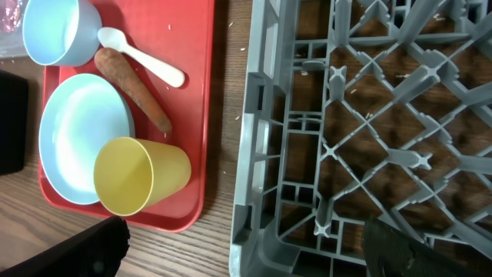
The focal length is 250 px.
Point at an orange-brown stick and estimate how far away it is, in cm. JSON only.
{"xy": [113, 66], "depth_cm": 31.3}
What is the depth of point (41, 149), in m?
0.378
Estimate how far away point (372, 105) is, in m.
0.238
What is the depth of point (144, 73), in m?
0.335
